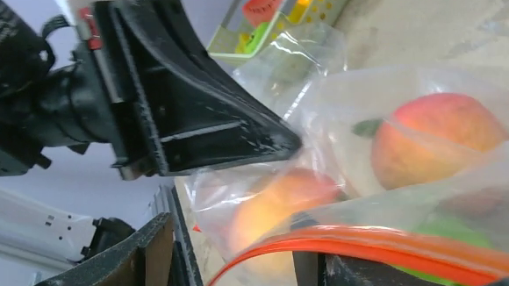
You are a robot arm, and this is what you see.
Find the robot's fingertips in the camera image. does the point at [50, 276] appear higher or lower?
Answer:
lower
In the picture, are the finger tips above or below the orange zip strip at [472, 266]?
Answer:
above
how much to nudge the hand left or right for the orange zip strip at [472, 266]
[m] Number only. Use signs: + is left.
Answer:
-0.061
